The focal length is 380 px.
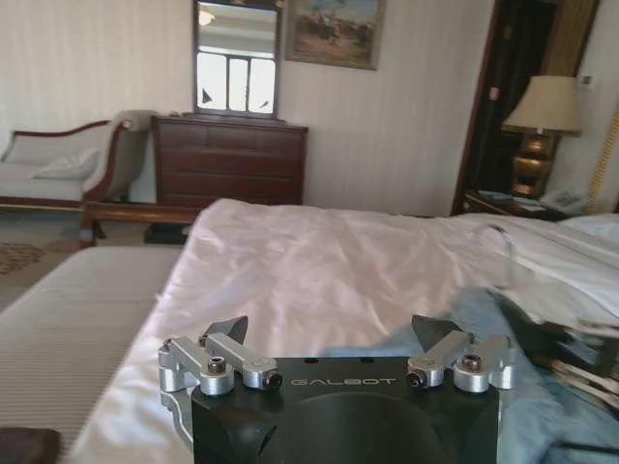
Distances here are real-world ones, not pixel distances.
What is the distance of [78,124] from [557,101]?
3526 millimetres

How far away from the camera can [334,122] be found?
3463 millimetres

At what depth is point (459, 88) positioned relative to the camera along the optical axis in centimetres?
350.9

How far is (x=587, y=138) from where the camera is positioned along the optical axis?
228.0 cm

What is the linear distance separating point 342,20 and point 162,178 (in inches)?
78.06

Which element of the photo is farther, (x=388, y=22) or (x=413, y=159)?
(x=413, y=159)

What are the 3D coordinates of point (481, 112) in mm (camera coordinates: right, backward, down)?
(1565, -3483, -1142)

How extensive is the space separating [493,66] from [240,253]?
332.4 cm

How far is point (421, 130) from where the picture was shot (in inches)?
141.50

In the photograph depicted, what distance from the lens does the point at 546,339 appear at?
41.4 centimetres

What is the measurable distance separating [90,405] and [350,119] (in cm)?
318.1

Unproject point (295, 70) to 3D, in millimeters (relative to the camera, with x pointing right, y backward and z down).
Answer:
(-133, -3276, -1438)

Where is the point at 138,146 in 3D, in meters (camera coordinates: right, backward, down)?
(-1.329, -2.930, -0.698)

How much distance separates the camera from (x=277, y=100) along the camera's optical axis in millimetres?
3294

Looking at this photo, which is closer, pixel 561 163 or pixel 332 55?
pixel 561 163

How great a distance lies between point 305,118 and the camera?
3.420 m

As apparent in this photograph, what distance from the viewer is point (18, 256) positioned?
234.2 centimetres

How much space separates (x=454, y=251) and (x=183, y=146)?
7.475ft

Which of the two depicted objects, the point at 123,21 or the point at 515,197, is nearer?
the point at 515,197

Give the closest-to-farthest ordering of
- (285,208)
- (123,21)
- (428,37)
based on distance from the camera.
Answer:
(285,208) < (123,21) < (428,37)

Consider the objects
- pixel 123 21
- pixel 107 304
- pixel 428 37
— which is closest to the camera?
pixel 107 304

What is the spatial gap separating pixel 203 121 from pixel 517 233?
230.3 cm

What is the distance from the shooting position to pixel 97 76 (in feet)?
10.122
